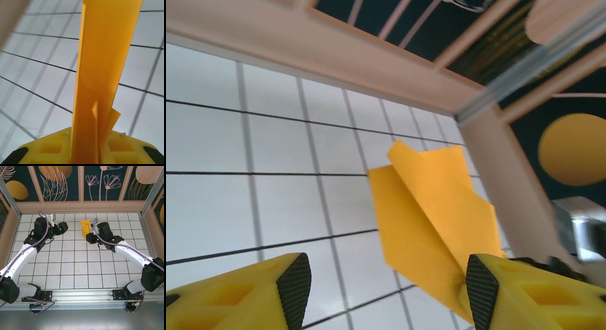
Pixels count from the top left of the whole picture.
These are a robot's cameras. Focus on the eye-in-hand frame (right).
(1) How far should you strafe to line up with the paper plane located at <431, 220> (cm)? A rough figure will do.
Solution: Right by 4 cm
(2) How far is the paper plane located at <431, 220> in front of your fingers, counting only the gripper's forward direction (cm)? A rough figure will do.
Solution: 11 cm
